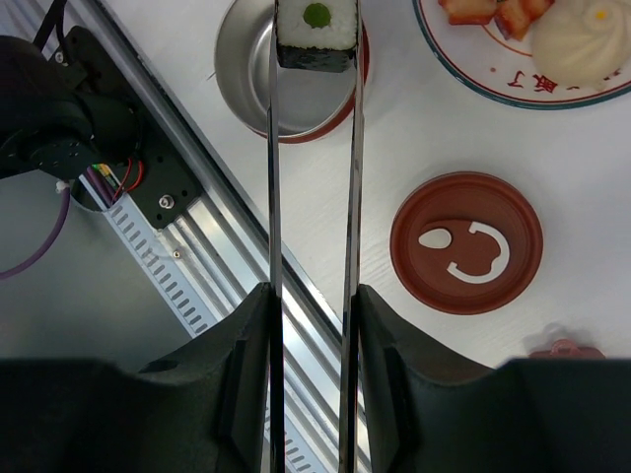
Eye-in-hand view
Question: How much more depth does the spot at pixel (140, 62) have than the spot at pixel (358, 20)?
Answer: 7.0 inches.

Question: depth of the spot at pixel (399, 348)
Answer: Somewhere near 3.3 inches.

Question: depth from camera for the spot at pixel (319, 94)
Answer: Roughly 12.3 inches from the viewpoint.

